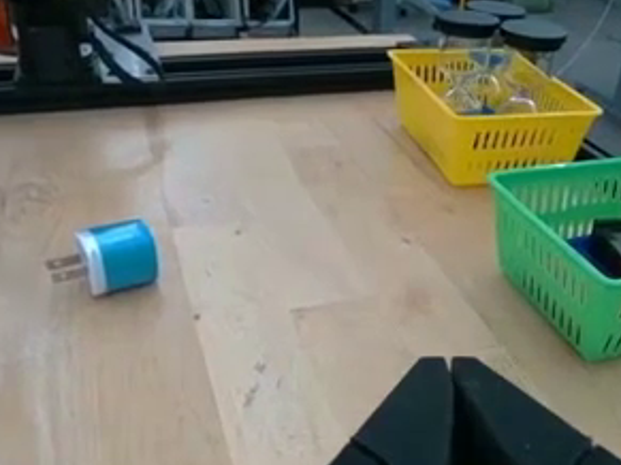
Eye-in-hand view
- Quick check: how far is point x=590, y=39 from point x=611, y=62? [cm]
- 28.0cm
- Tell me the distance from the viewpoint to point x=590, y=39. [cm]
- 352.0cm
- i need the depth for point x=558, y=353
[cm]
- 32.8cm
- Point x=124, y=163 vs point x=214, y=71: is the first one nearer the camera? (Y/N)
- Y
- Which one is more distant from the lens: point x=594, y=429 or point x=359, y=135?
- Point x=359, y=135
